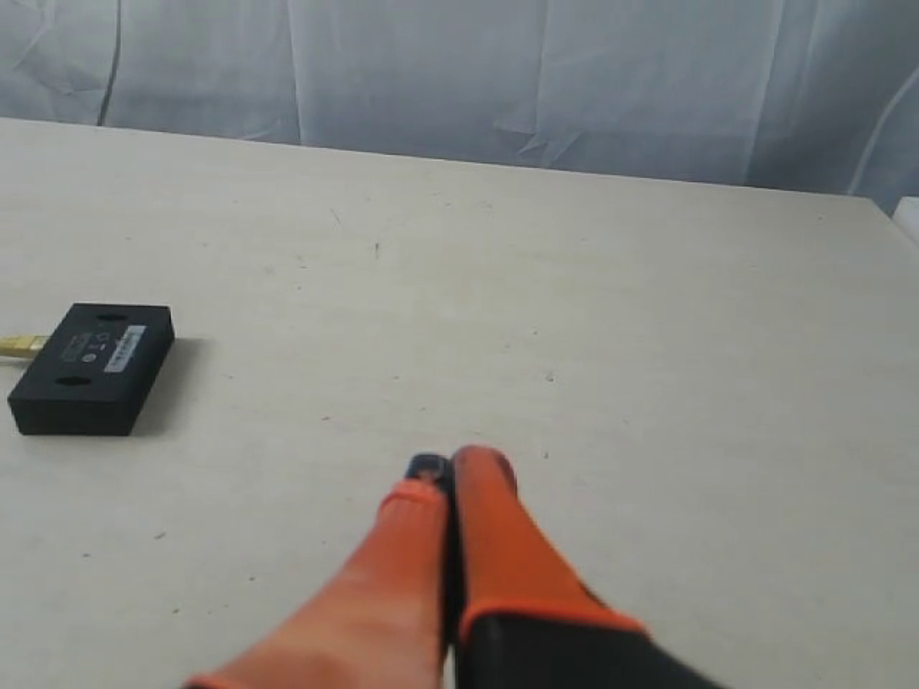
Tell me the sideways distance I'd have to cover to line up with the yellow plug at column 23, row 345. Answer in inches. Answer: Left by 9.0 inches
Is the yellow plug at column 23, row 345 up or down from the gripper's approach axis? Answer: Down
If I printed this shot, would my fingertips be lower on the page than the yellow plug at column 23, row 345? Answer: Yes
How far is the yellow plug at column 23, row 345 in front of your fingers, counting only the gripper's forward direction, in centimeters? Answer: Approximately 25.5 centimeters
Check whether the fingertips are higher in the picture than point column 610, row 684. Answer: Yes
